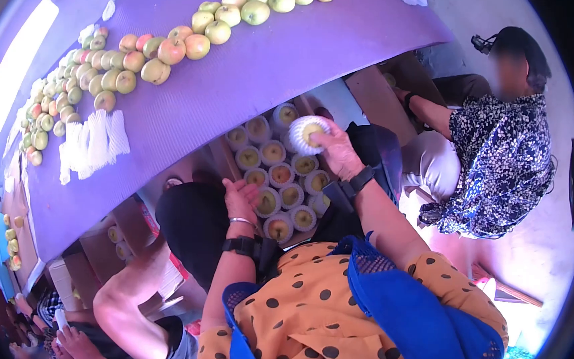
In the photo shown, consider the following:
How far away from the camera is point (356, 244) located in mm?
275

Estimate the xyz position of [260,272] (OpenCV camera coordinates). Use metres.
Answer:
(-0.049, 0.182, 0.371)

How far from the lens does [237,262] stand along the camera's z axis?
1.108ft

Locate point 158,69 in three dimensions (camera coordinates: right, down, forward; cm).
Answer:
(-27.1, -24.2, 33.1)

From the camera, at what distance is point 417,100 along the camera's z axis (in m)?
0.522

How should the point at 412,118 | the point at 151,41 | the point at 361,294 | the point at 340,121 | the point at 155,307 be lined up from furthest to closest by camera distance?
the point at 340,121
the point at 412,118
the point at 155,307
the point at 151,41
the point at 361,294

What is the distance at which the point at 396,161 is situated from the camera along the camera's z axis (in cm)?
38.9

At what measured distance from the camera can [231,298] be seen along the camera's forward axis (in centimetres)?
28.3

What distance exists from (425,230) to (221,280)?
950 mm

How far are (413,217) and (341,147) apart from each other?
72.7 centimetres

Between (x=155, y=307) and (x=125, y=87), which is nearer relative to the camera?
(x=125, y=87)

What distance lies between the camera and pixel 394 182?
389 millimetres

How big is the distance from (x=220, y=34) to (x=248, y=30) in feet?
0.271

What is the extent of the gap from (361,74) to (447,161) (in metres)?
0.446

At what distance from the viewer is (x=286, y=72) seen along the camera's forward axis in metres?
0.395

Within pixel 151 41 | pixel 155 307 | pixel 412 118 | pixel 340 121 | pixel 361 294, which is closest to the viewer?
pixel 361 294

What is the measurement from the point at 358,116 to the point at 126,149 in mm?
850

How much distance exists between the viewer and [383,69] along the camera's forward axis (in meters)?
0.849

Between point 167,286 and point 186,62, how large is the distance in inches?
26.55

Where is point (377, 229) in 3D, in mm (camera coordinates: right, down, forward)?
(168, 92, 347)

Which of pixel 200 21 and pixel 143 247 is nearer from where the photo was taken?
pixel 200 21

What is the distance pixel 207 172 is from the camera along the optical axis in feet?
2.552

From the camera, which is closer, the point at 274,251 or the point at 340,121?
the point at 274,251
